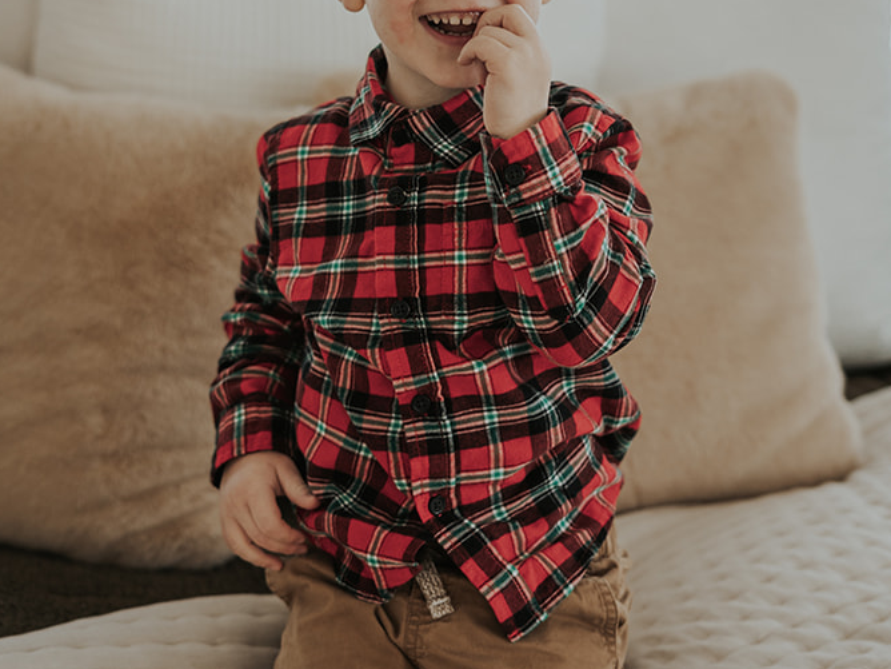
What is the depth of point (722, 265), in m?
1.182
